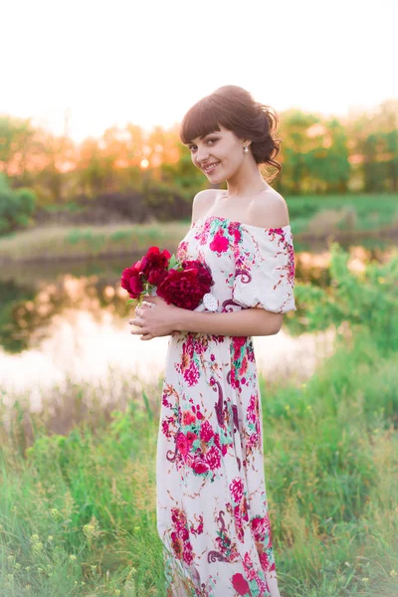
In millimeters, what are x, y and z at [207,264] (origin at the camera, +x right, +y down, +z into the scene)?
(28, -112, 2066)

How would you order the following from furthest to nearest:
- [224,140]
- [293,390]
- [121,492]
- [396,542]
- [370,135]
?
[370,135], [293,390], [121,492], [396,542], [224,140]

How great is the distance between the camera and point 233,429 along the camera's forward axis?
2109 millimetres

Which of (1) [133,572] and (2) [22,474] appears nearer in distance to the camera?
(1) [133,572]

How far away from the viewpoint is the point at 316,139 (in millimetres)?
43000

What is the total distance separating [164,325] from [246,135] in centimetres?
68

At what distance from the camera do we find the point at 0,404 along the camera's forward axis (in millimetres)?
4191

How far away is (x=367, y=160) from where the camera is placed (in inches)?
1614

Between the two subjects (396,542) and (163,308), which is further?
(396,542)

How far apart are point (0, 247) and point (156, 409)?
17.1 metres

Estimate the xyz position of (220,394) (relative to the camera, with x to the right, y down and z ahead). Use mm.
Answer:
(71, 317, 2082)

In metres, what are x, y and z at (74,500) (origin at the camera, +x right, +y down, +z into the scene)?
(-0.56, 0.91, 2.85)

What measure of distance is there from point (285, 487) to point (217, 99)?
2086 mm

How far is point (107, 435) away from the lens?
14.5 ft

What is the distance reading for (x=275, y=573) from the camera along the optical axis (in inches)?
90.3

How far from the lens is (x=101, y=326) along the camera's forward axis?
11086 millimetres

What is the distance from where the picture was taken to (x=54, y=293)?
49.4 feet

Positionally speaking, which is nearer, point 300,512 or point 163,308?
point 163,308

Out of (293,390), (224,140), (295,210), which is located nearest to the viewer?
(224,140)

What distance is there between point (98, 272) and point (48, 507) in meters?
15.2

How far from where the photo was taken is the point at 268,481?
129 inches

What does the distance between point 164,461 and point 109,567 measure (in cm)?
79

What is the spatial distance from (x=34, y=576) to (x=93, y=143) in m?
27.4
